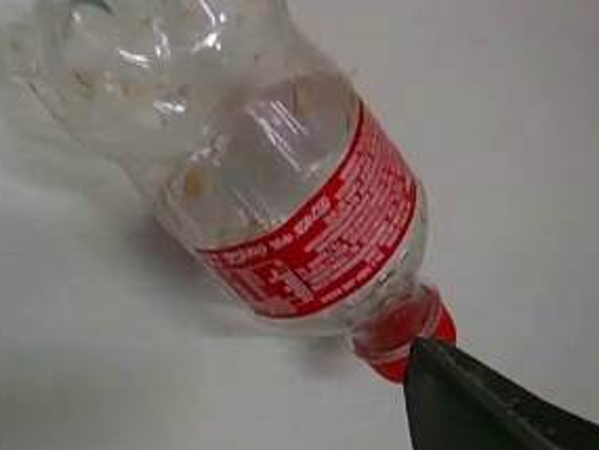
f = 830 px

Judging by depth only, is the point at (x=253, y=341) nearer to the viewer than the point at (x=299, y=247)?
no

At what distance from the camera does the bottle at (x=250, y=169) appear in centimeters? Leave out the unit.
19.2

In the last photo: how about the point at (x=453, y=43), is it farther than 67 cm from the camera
no

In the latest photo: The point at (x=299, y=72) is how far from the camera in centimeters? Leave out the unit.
19.6

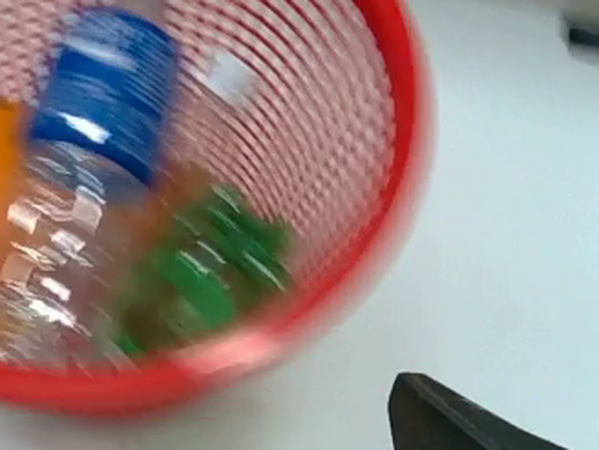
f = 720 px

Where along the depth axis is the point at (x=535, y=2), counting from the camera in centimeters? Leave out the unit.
63.6

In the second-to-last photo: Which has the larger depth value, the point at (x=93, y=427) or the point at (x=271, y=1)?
point at (x=93, y=427)

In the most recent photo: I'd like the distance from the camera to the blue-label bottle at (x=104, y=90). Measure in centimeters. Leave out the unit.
31.2

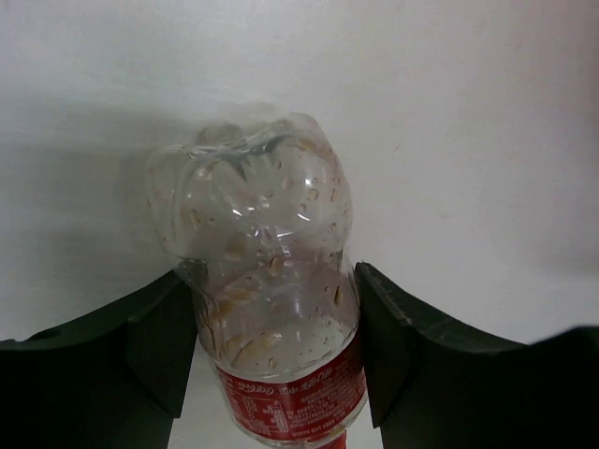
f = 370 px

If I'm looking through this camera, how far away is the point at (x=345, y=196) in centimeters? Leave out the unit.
15.8

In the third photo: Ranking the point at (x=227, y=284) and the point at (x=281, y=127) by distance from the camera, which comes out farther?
point at (x=281, y=127)

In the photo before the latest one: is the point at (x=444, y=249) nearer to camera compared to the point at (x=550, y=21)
yes

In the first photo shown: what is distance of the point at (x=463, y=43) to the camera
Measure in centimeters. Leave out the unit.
29.3

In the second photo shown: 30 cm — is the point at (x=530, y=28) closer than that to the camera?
no

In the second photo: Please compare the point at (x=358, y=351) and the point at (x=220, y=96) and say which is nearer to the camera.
point at (x=220, y=96)

